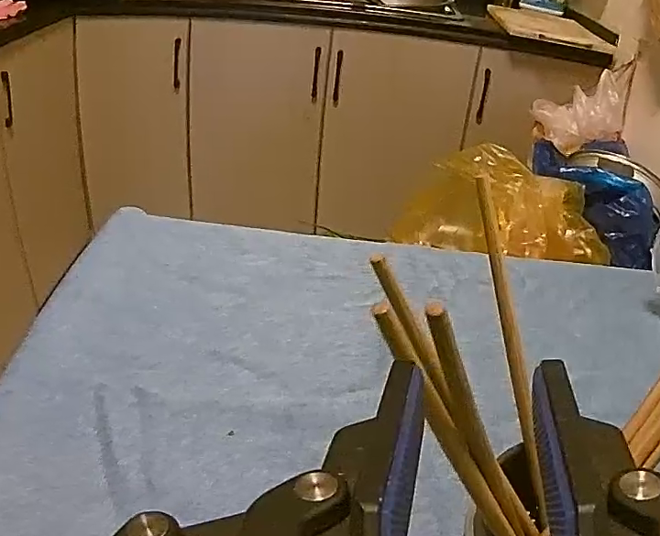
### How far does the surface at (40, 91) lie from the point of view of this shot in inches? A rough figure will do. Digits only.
49

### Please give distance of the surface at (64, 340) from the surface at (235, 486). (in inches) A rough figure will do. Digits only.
7

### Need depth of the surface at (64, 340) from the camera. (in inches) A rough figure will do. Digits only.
16

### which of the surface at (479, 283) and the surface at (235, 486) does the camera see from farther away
surface at (479, 283)

